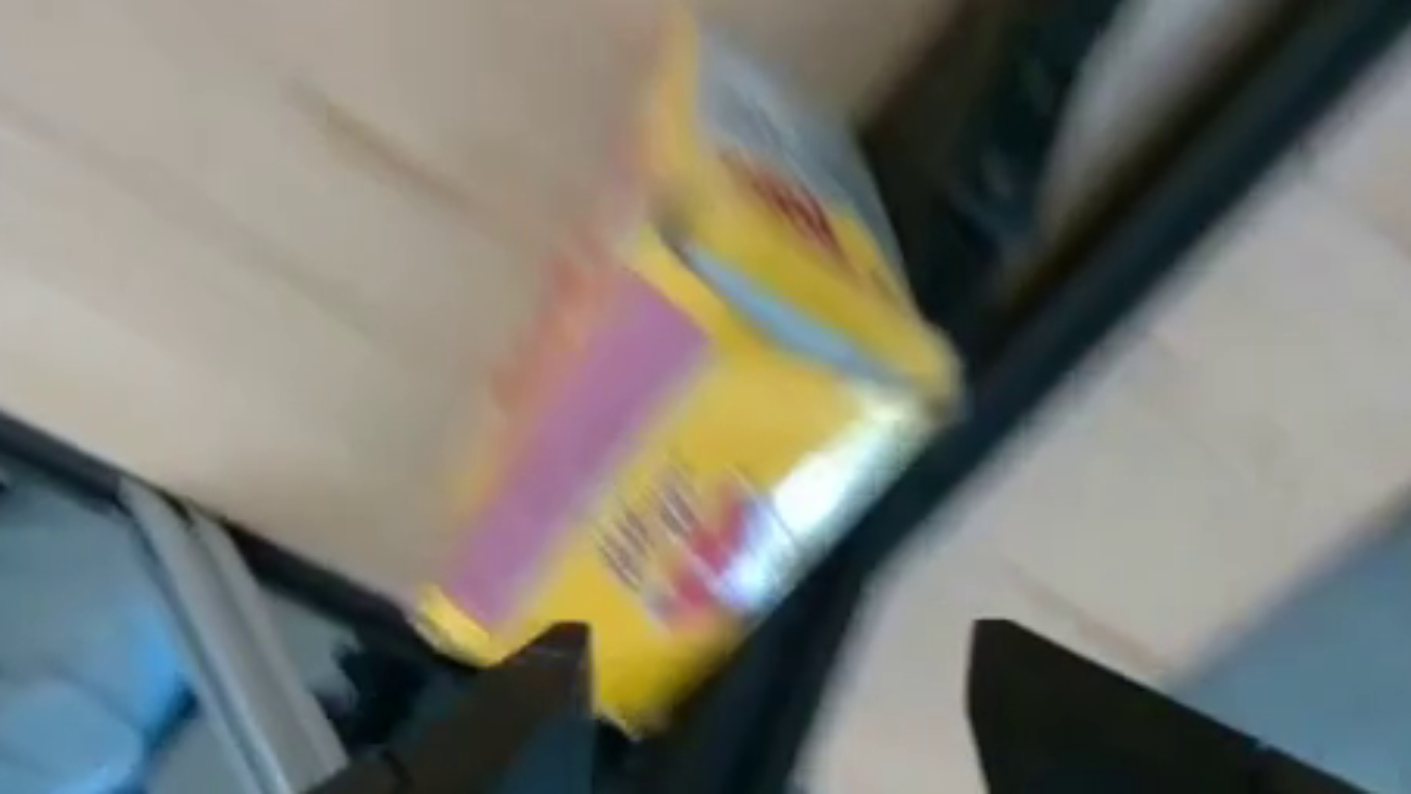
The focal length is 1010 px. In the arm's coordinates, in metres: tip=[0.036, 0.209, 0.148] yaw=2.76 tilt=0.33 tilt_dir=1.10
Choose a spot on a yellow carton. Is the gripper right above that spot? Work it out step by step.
Yellow carton: at (677, 453)
Going straight down, the gripper lands at: (773, 509)
Offset right in the picture ≈ -0.012 m
Offset up in the picture ≈ 0.009 m
Picture right, in the arm's axes = (cos(yaw), sin(yaw)) = (cos(2.76), sin(2.76)) = (-0.928, 0.372)
Picture up, in the arm's axes = (-sin(yaw), cos(yaw)) = (-0.372, -0.928)
Move = offset right × picture right + offset up × picture up = -0.012 × (-0.928, 0.372) + 0.009 × (-0.372, -0.928) = (0.008, -0.013) m
Goal = tip + move = (0.036, 0.209) + (0.008, -0.013) = (0.044, 0.196) m
Distance to move = √(0.008² + (-0.013)²) = 0.015 m
Lined up (within 0.02 m)? 0.015 < 0.02, so yes
